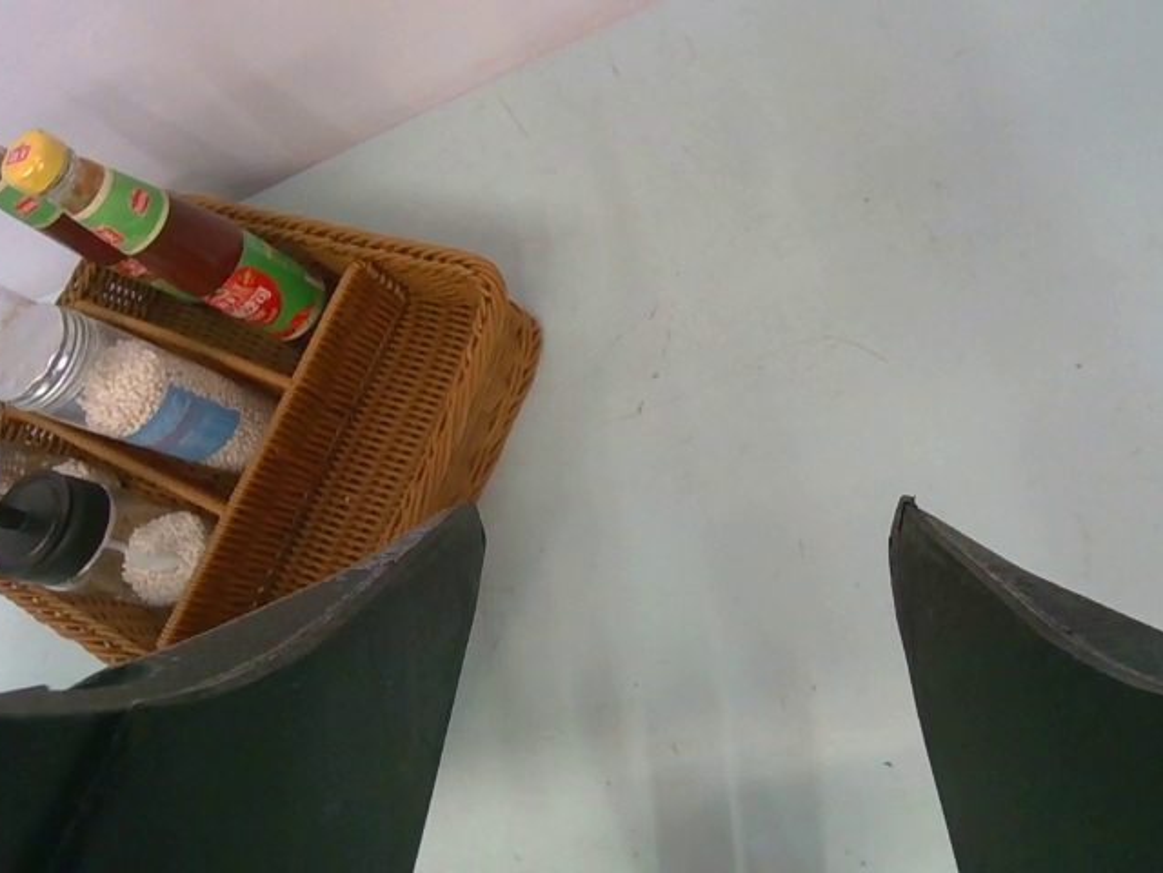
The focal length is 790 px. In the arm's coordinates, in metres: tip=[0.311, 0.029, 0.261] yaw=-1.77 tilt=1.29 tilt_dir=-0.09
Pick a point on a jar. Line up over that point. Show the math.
Jar: at (71, 371)
Where the gripper would land: (874, 654)
Offset right in the picture ≈ -0.381 m
Offset up in the picture ≈ 0.142 m
Picture right, in the arm's axes = (cos(yaw), sin(yaw)) = (cos(-1.77), sin(-1.77)) = (-0.198, -0.980)
Picture up, in the arm's axes = (-sin(yaw), cos(yaw)) = (0.980, -0.198)
Move = offset right · picture right + offset up · picture up = -0.381 · (-0.198, -0.980) + 0.142 · (0.980, -0.198) = (0.215, 0.345) m
Target = tip + move = (0.311, 0.029) + (0.215, 0.345) = (0.526, 0.374) m
Distance to move = √(0.215² + 0.345²) = 0.407 m
Lined up before moving (within 0.02 m)? 0.407 ≥ 0.02, so no
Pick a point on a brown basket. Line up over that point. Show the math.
Brown basket: at (404, 386)
Where the gripper would land: (874, 654)
Offset right in the picture ≈ -0.286 m
Offset up in the picture ≈ 0.179 m
Picture right, in the arm's axes = (cos(yaw), sin(yaw)) = (cos(-1.77), sin(-1.77)) = (-0.198, -0.980)
Picture up, in the arm's axes = (-sin(yaw), cos(yaw)) = (0.980, -0.198)
Move = offset right · picture right + offset up · picture up = -0.286 · (-0.198, -0.980) + 0.179 · (0.980, -0.198) = (0.232, 0.245) m
Target = tip + move = (0.311, 0.029) + (0.232, 0.245) = (0.543, 0.274) m
Distance to move = √(0.232² + 0.245²) = 0.337 m
Lined up before moving (within 0.02 m)? 0.337 ≥ 0.02, so no
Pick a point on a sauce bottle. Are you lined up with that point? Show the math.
Sauce bottle: at (184, 240)
Where the gripper would land: (874, 654)
Offset right in the picture ≈ -0.358 m
Offset up in the picture ≈ 0.234 m
Picture right, in the arm's axes = (cos(yaw), sin(yaw)) = (cos(-1.77), sin(-1.77)) = (-0.198, -0.980)
Picture up, in the arm's axes = (-sin(yaw), cos(yaw)) = (0.980, -0.198)
Move = offset right · picture right + offset up · picture up = -0.358 · (-0.198, -0.980) + 0.234 · (0.980, -0.198) = (0.300, 0.305) m
Target = tip + move = (0.311, 0.029) + (0.300, 0.305) = (0.611, 0.334) m
Distance to move = √(0.300² + 0.305²) = 0.428 m
Lined up (within 0.02 m)? 0.428 ≥ 0.02, so no
